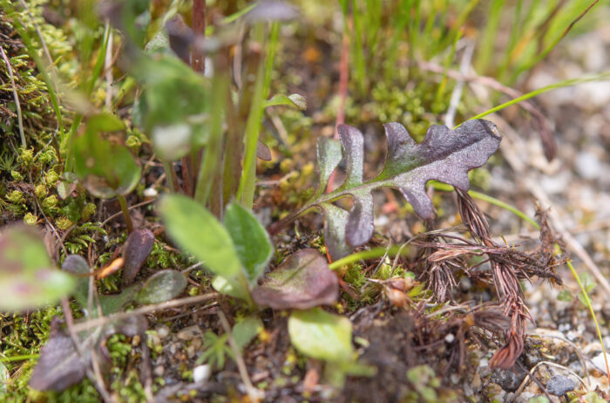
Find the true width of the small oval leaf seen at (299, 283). 0.01 m
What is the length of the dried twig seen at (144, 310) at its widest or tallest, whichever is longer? 0.02 m
